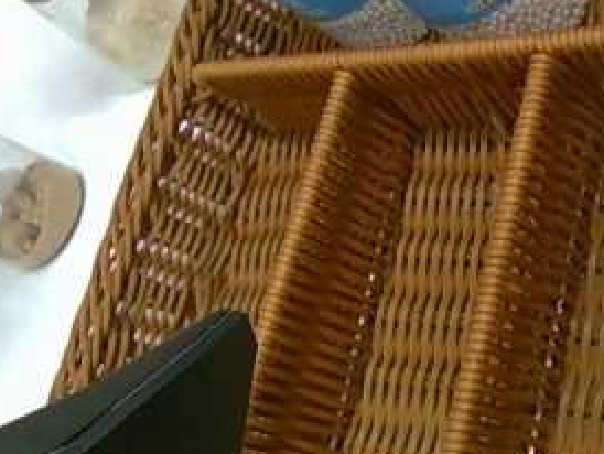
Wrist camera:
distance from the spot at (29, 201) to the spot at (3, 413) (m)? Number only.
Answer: 0.11
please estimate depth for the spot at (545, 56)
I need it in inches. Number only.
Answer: 10
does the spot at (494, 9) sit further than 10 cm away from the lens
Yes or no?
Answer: yes
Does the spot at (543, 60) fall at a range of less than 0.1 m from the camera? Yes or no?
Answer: no
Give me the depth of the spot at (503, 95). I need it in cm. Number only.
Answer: 30
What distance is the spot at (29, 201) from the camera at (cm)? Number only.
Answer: 50
